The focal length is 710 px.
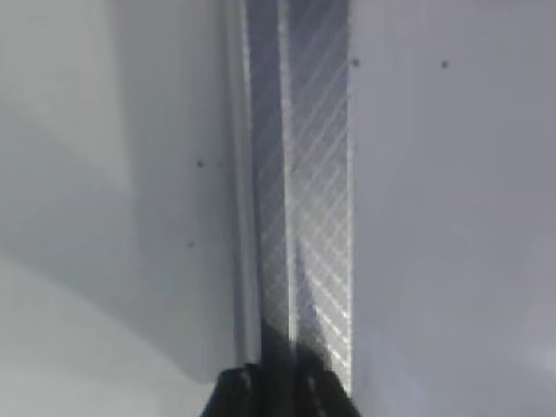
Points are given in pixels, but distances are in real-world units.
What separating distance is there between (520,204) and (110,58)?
101mm

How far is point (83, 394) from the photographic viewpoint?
16.5 centimetres

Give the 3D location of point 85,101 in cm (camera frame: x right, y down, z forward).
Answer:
(-3.9, -2.1, 14.3)

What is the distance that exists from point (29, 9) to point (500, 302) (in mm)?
129

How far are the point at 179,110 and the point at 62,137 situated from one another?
24mm

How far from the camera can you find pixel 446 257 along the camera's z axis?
0.173 metres

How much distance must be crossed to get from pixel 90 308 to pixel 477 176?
94 mm

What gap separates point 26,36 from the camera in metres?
0.137

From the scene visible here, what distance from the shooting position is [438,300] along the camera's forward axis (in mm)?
177

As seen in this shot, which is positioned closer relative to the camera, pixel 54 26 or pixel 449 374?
pixel 54 26

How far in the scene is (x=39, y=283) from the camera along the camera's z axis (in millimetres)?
154

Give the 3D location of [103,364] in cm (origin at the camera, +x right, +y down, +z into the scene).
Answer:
(-4.1, 3.6, 16.4)

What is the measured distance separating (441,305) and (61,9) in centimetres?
11.0

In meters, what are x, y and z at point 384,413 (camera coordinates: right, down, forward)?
(0.028, 0.053, 0.184)

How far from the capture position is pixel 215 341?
0.169 meters

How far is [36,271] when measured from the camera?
0.153 meters

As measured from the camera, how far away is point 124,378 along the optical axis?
0.547ft

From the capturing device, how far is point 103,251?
155 mm

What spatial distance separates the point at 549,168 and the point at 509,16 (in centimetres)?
3.8
